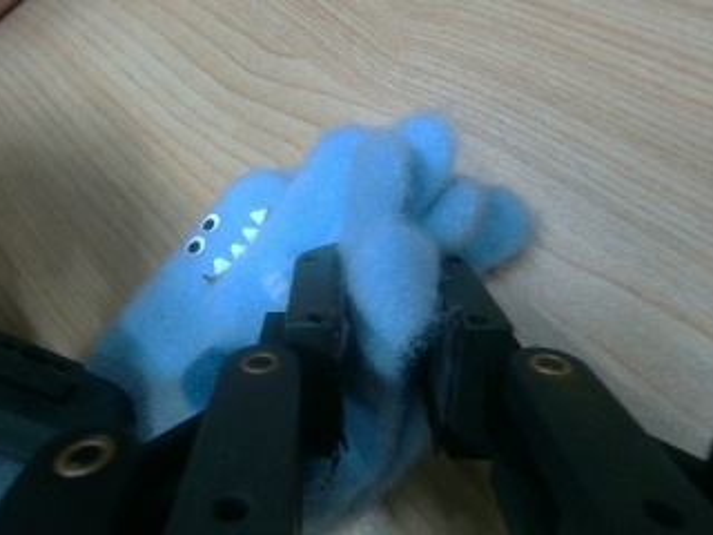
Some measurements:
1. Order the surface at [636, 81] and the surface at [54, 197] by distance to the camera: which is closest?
The surface at [636, 81]
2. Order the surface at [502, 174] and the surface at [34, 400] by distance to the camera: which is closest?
The surface at [34, 400]
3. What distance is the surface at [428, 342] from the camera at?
Approx. 0.078 m
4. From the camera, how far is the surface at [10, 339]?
Approx. 0.086 m
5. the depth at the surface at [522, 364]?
Approx. 0.069 m
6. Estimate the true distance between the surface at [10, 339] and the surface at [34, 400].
Approx. 0.017 m
